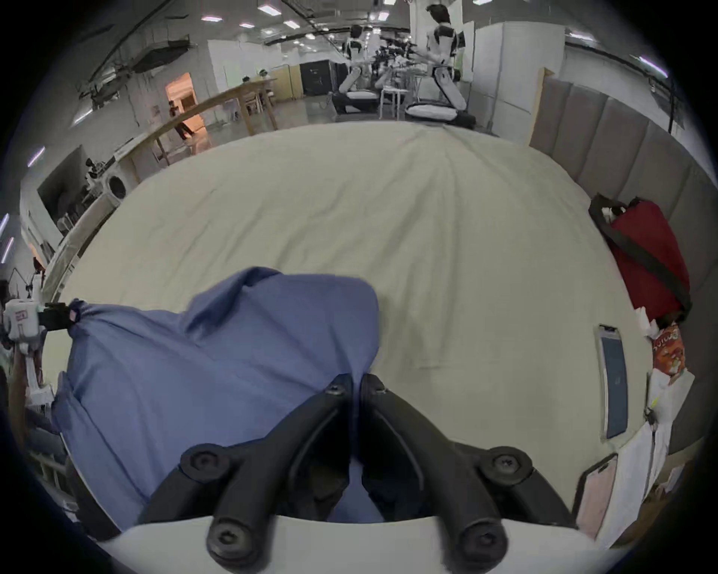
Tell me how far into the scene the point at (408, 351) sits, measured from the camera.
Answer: 6.3 inches
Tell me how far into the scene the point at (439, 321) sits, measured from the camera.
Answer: 6.8 inches
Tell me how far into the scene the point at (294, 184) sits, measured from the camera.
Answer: 12.7 inches
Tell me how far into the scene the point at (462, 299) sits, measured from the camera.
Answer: 7.2 inches
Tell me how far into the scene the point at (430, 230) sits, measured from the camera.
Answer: 9.4 inches
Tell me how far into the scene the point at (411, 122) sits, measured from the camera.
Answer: 23.9 inches
